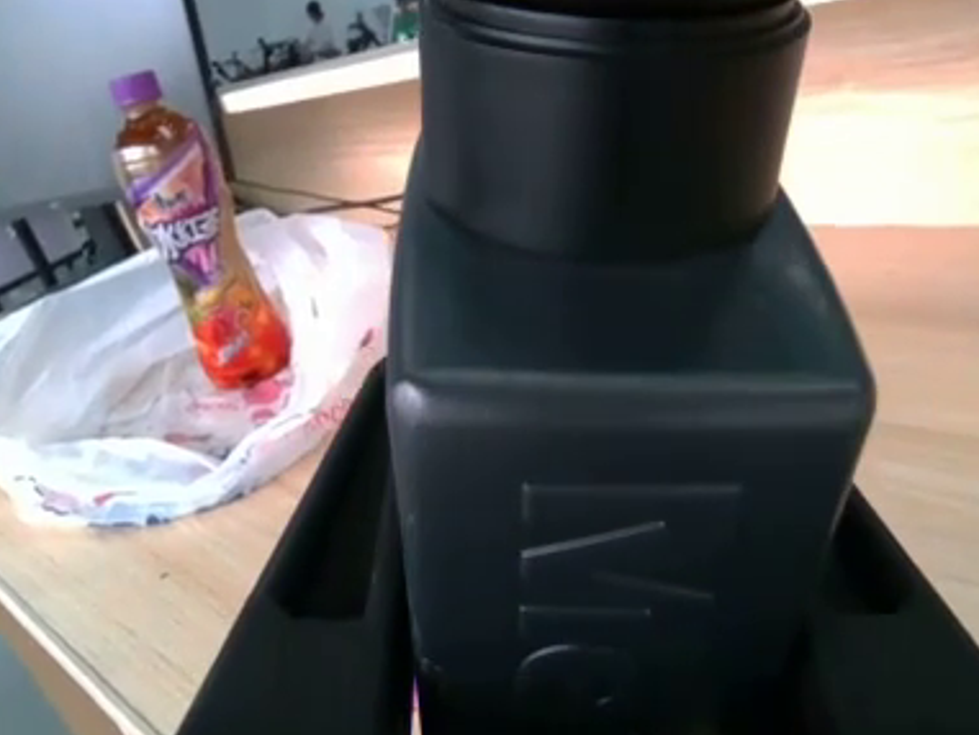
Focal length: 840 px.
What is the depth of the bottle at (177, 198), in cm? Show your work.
True size ≈ 21.8 cm
Edge pixels: (126, 75), (253, 381)
Size in pixels = √((253 - 126)² + (381 - 75)²) = 331 px
Distance = focal length × true size / size in pixels = 840 × 21.8 / 331 = 55.3 cm
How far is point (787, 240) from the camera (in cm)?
7.4
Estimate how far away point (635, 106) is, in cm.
6.2
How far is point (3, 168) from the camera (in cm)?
98.2
